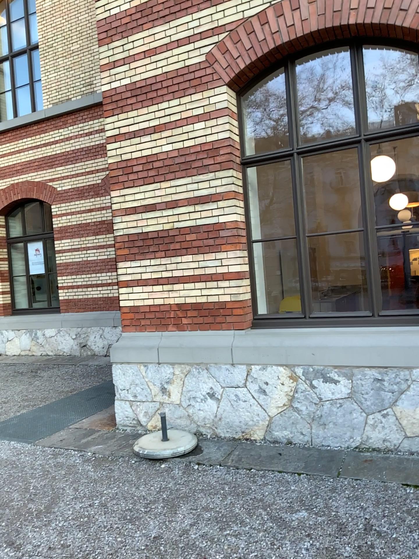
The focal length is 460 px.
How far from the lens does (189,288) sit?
469 centimetres

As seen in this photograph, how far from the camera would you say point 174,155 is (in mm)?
4691

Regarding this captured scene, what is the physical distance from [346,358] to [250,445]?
116 cm

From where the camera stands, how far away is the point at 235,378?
14.3ft

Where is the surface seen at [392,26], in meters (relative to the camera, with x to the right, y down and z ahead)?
(1.51, -2.02, 3.77)

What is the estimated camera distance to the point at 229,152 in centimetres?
443

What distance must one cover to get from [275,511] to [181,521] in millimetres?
611

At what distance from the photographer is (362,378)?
389 centimetres

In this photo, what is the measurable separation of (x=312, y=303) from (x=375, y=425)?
4.15 ft

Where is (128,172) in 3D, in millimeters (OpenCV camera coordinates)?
(-862, -1090, 4988)

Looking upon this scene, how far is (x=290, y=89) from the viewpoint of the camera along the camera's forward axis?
4.41 metres

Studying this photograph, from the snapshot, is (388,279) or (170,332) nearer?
(388,279)

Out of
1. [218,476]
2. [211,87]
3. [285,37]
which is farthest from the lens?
[211,87]

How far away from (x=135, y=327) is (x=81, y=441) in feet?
4.10

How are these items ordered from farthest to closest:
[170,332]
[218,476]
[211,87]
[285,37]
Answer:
[170,332] > [211,87] > [285,37] > [218,476]

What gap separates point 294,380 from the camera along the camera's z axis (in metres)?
4.13

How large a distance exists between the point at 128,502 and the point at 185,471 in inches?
22.7

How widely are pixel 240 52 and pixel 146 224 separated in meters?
1.91

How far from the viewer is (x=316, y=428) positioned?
13.3 ft

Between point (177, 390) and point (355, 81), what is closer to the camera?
point (355, 81)

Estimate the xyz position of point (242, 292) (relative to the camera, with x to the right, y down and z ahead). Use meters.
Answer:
(0.33, 0.19, 4.53)

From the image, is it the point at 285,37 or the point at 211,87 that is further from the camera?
the point at 211,87

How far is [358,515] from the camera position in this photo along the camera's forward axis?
9.39 ft
